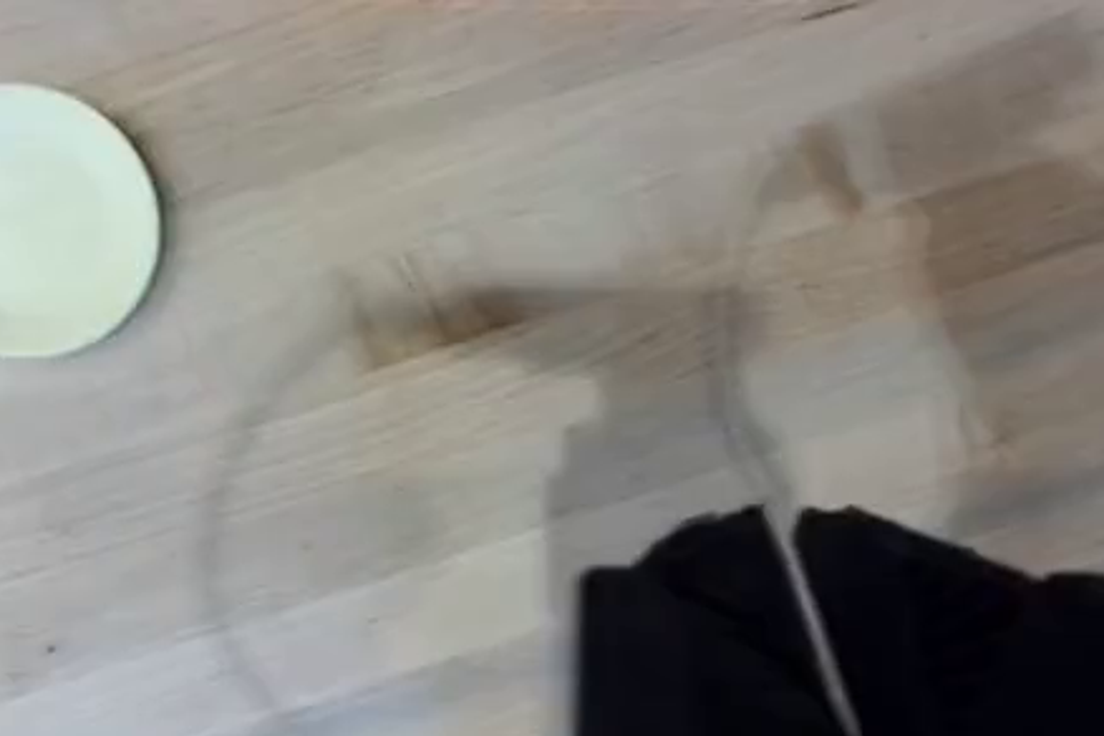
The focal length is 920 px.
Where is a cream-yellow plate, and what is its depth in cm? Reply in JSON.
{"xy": [21, 218], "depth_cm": 39.9}
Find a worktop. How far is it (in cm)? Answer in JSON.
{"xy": [533, 230], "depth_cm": 41.2}
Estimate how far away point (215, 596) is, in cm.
41.8
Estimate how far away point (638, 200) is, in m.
0.414
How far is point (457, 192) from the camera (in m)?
0.409
